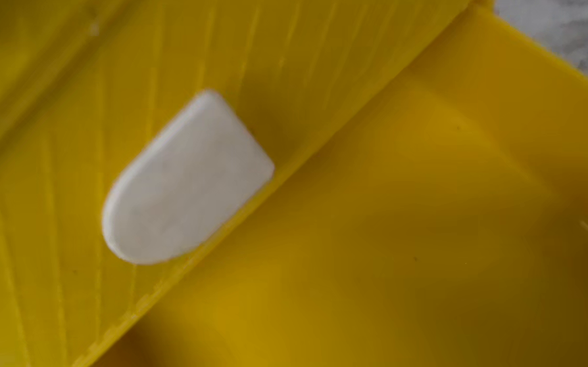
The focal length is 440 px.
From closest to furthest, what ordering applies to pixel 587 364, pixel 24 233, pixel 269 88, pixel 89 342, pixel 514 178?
pixel 24 233 → pixel 269 88 → pixel 89 342 → pixel 587 364 → pixel 514 178

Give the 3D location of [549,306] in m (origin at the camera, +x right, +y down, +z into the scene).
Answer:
(0.089, 0.042, 0.168)

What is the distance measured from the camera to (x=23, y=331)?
10.0 cm

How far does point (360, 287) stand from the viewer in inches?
7.31

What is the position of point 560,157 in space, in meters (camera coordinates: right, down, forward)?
(0.087, -0.007, 0.165)

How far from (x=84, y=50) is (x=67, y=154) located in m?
0.02

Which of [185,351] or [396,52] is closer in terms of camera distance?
[396,52]

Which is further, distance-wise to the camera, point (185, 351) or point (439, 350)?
point (185, 351)

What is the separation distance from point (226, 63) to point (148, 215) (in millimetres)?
33

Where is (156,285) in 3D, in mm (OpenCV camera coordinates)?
(-42, 29, 127)

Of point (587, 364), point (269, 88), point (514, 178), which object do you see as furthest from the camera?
point (514, 178)

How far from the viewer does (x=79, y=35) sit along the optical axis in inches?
2.45

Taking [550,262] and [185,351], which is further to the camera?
[185,351]

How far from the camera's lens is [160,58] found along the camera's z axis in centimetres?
7.6

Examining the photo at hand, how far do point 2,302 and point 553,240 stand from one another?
0.592ft

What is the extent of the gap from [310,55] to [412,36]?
0.134 feet

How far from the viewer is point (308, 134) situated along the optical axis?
0.13 metres

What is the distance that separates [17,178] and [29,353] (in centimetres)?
6.2

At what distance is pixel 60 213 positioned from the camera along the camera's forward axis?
85mm

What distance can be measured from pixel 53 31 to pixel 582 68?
20.2cm

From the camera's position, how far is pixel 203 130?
3.50 inches

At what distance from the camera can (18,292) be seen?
9.1 centimetres

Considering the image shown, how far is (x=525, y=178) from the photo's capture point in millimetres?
186
